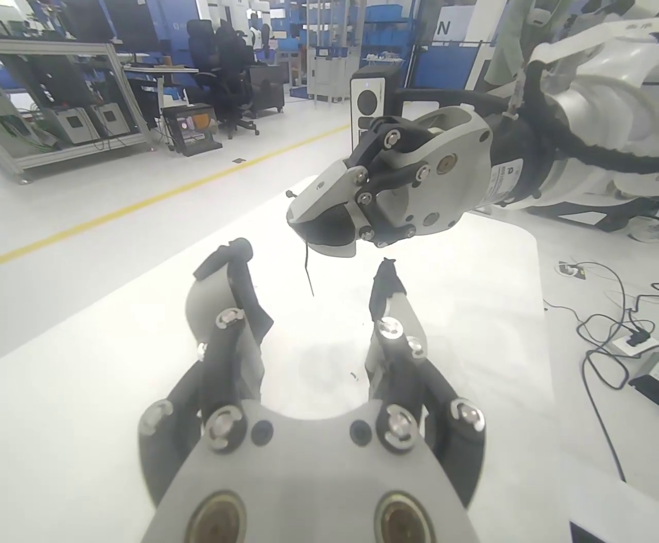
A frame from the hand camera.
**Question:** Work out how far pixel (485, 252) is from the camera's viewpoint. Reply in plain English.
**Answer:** 46.8 centimetres, roughly.

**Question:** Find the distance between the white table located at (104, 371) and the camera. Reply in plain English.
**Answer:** I'd estimate 28.7 centimetres.

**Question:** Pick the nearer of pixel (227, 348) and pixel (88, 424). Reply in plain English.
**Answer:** Pixel (227, 348).

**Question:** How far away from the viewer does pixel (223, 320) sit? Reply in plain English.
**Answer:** It's about 9.0 centimetres away.

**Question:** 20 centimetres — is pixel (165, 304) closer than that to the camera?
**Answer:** No

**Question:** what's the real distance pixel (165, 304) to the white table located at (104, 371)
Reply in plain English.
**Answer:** Looks like 10.7 centimetres.

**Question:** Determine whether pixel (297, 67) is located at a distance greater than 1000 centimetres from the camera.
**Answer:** No

